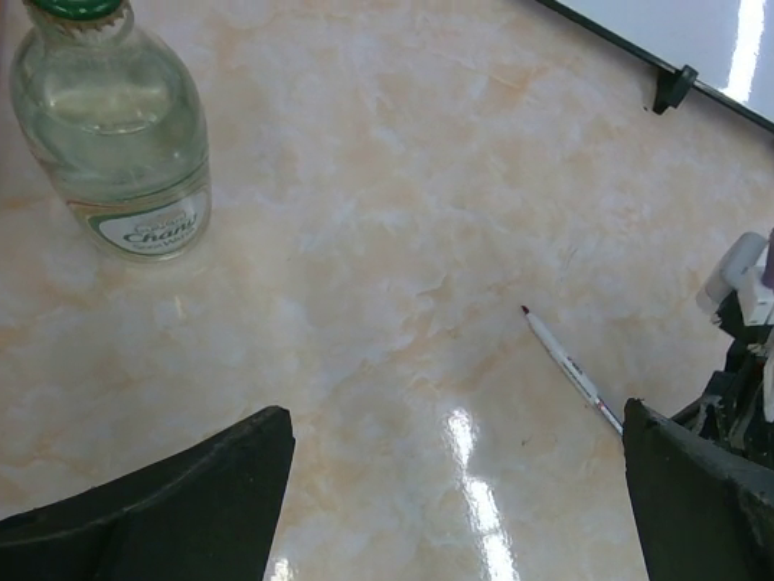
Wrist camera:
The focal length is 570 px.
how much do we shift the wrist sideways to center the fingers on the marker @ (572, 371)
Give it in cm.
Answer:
right: 8.2 centimeters
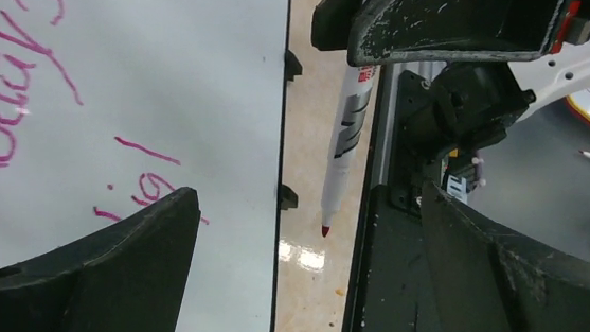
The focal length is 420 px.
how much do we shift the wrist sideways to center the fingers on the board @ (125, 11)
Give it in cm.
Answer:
left: 12.0 centimeters
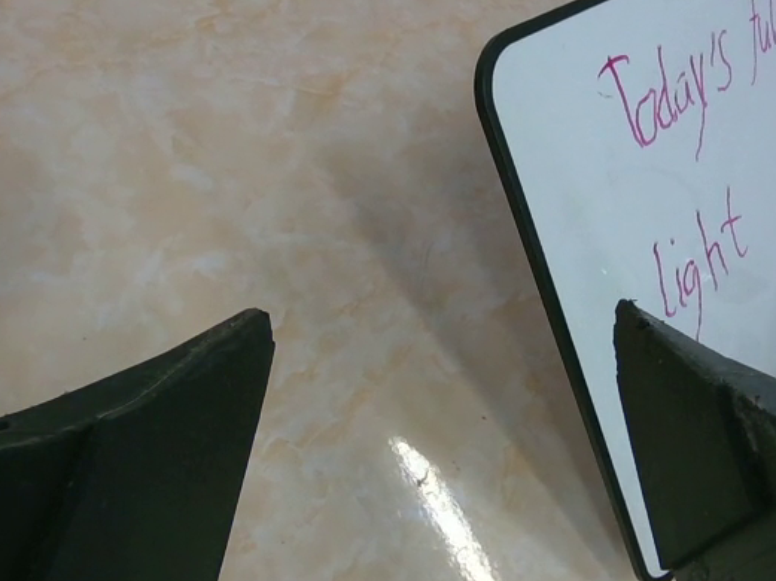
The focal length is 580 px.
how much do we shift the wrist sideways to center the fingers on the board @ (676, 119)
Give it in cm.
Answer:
right: 12.2 centimeters
